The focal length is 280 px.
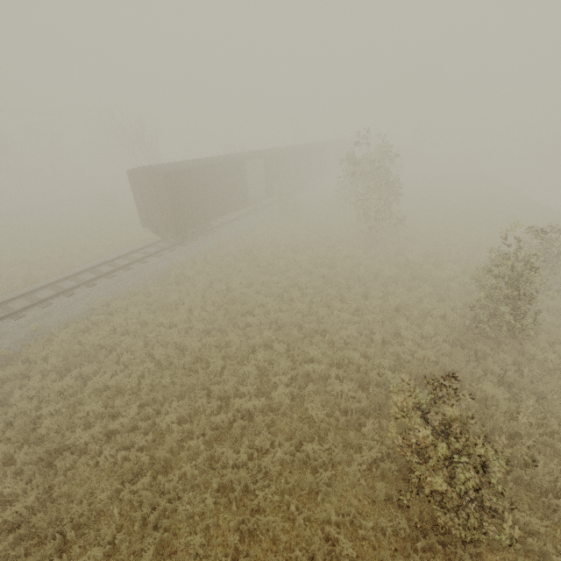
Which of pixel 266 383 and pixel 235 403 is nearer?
pixel 235 403

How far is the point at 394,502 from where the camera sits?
6.02 m

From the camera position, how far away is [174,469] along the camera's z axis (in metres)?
6.68

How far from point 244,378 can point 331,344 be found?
3.54 m

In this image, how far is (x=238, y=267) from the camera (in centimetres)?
1652

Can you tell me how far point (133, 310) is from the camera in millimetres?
13164

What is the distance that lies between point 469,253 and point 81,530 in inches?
806

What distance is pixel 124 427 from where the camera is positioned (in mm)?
7754

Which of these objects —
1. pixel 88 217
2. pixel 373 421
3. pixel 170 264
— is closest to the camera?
pixel 373 421

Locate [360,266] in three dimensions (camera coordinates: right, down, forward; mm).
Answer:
(4457, -804, 15586)

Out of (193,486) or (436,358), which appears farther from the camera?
(436,358)

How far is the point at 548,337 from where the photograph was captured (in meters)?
10.1

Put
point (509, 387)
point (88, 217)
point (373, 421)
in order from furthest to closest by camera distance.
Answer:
point (88, 217), point (509, 387), point (373, 421)

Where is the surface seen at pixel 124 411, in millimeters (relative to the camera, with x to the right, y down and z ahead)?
(-4506, 3774, 8078)

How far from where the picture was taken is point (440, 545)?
5520mm

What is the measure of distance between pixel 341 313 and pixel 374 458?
5.77 m

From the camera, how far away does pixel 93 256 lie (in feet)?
61.0

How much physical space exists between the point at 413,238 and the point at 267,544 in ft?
59.9

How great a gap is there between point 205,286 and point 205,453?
355 inches

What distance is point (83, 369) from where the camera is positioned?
9.72 metres

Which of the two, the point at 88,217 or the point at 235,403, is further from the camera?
the point at 88,217
